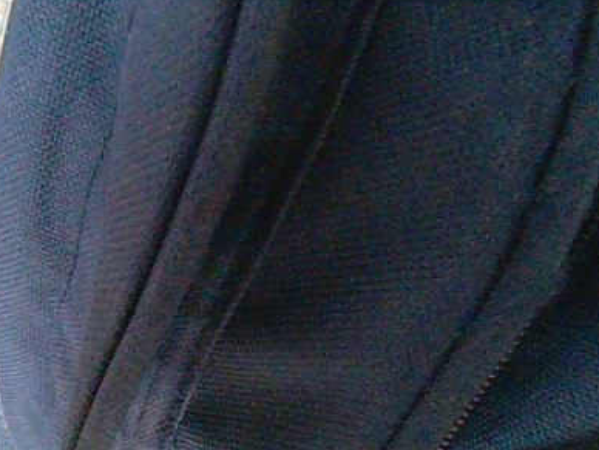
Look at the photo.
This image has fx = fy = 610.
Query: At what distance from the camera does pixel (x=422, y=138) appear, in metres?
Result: about 0.08 m
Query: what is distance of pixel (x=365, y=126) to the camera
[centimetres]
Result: about 8 cm
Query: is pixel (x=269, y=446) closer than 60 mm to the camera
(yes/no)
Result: no
